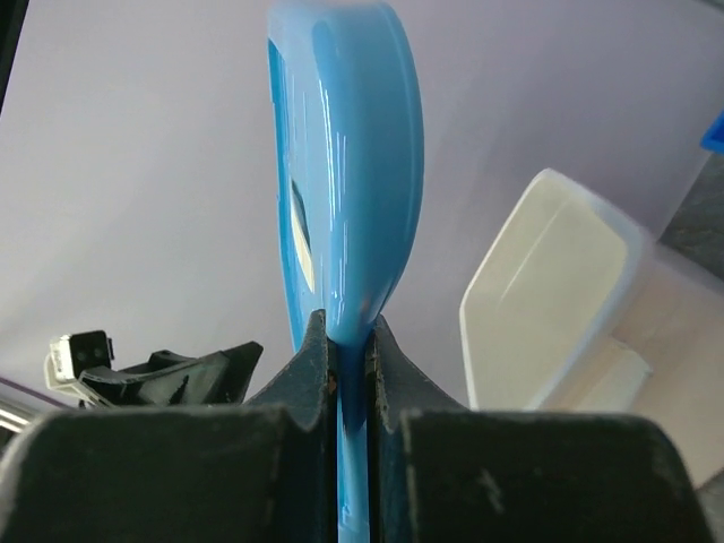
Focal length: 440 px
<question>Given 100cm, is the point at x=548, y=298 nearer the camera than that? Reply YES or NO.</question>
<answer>YES.</answer>
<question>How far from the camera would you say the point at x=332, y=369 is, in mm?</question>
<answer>Somewhere near 100mm.</answer>
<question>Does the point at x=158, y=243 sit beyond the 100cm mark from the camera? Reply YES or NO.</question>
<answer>NO.</answer>
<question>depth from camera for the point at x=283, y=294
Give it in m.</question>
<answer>0.684m.</answer>
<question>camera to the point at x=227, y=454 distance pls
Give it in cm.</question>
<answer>3.2cm.</answer>
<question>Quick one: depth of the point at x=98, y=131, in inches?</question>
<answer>It's about 25.4in away.</answer>
